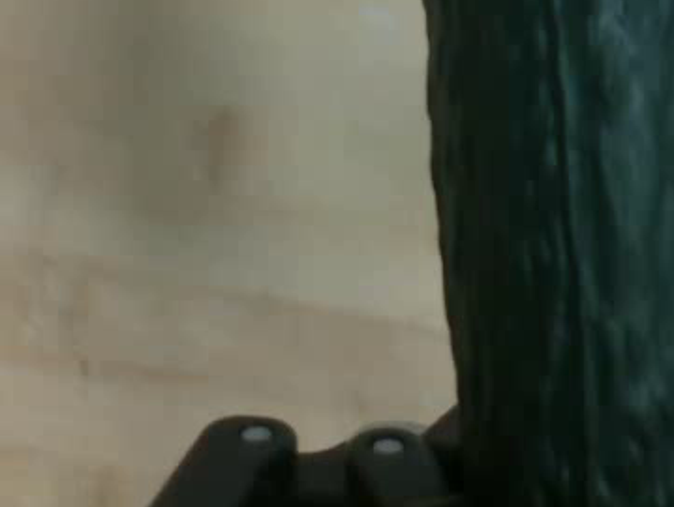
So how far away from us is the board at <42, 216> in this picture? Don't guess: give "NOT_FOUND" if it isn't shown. 11.3 in
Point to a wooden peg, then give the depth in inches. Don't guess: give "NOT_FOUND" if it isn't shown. NOT_FOUND
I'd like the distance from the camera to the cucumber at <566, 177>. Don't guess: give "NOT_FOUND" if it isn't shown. 4.6 in
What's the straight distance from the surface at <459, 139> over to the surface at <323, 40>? 7.2 in
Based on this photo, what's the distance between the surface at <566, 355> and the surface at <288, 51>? 7.7 in
